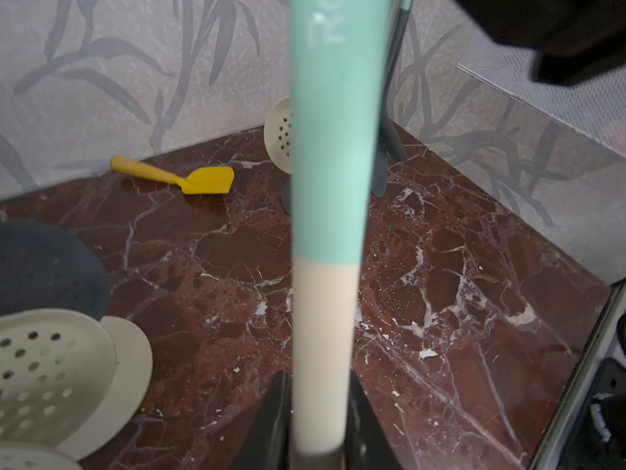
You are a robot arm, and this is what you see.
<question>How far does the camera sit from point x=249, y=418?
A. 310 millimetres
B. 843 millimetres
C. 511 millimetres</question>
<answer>A. 310 millimetres</answer>
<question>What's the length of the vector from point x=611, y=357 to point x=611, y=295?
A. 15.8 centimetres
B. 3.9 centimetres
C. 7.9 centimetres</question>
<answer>A. 15.8 centimetres</answer>
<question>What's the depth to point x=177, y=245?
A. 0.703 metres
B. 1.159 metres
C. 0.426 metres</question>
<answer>C. 0.426 metres</answer>
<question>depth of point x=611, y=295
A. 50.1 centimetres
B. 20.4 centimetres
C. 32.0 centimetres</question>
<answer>A. 50.1 centimetres</answer>
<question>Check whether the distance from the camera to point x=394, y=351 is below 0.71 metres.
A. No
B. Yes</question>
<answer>B. Yes</answer>
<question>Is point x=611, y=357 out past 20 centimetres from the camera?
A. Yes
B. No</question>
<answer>A. Yes</answer>
